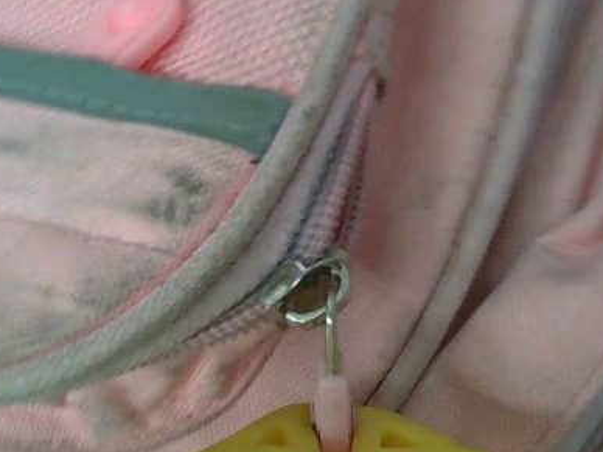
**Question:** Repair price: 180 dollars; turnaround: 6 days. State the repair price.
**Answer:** The repair price is 180 dollars.

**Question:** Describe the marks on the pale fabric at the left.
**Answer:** dark grey smudges

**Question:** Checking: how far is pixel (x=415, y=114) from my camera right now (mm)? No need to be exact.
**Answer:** 108

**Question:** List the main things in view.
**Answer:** pink fabric bag, zip, metal slider, yellow gripper

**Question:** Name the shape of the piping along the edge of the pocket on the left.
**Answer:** a curve

